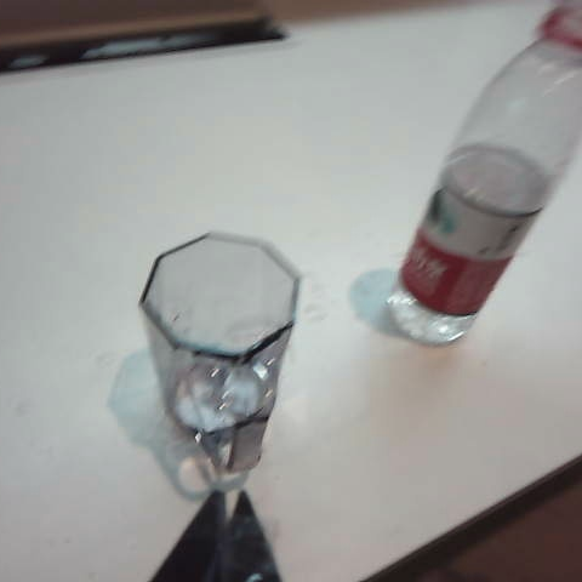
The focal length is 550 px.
1. Is the gripper to the left of the bottle in the image?
1: Yes
2: No
1
2. remaining fingertip advance to the bottle?
1: 22.5 centimeters
2: 13.0 centimeters
1
